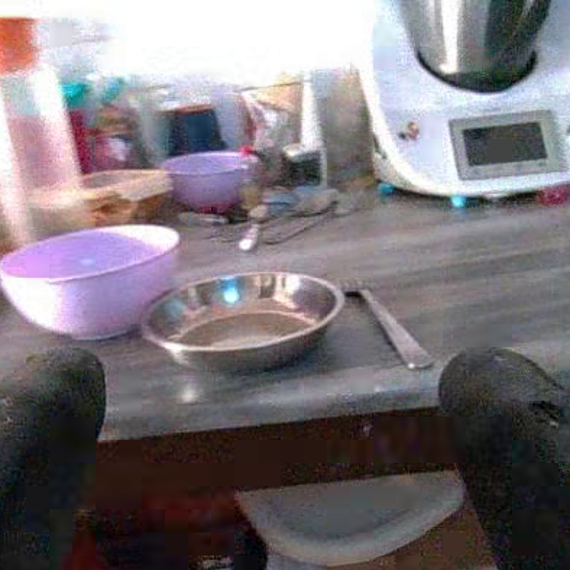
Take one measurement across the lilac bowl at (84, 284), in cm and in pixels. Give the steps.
Physical span ≈ 12.1 cm
Edges: (7, 296), (173, 272)
Span in the image = sqrt((173 - 7)^2 + (296 - 272)^2) = 168 px
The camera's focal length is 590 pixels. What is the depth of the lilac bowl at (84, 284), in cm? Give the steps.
Depth = focal length * physical span / span in the image = 590 * 12.1 / 168 = 42.5 cm
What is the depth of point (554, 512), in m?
0.07
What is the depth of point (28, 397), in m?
0.08
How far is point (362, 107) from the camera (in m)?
0.88
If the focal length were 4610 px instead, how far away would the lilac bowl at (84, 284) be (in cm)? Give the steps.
Depth = focal length * physical span / span in the image = 4610 * 12.1 / 168 = 332.0 cm
